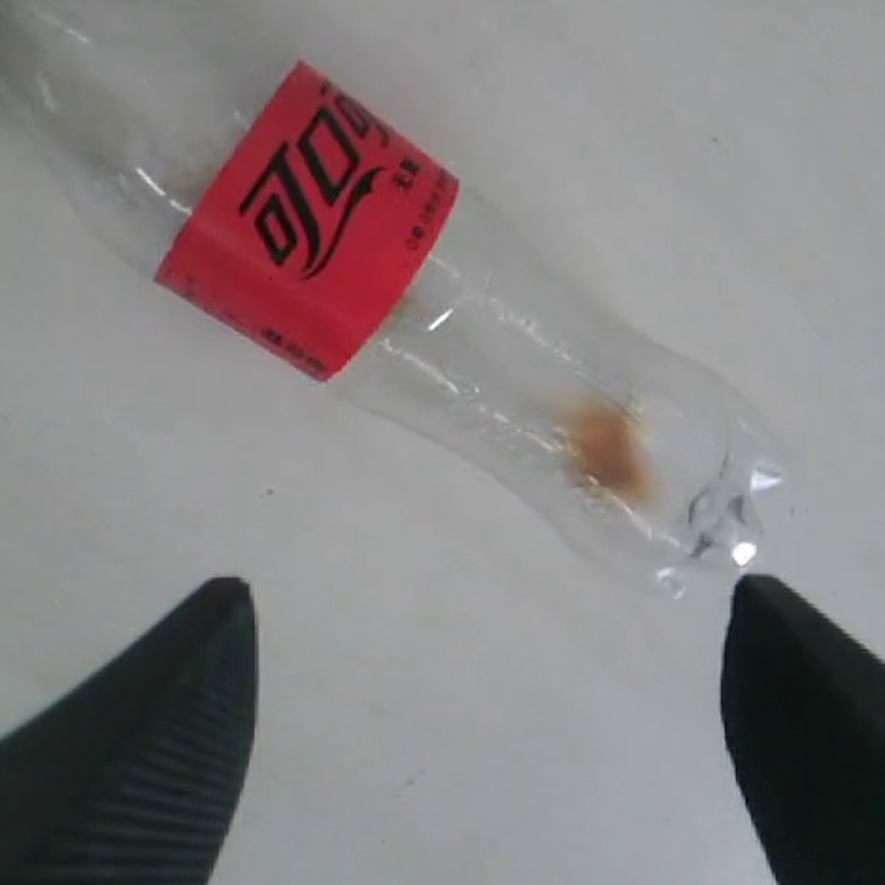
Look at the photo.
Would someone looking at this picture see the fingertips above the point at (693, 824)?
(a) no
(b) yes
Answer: (b)
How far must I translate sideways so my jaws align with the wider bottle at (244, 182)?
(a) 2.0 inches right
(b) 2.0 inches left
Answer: (b)
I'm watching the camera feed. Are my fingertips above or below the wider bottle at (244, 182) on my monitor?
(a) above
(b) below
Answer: (b)
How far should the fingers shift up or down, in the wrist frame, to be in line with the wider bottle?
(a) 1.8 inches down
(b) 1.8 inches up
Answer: (b)
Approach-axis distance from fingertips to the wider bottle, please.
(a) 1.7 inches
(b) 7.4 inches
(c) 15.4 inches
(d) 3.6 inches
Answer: (d)
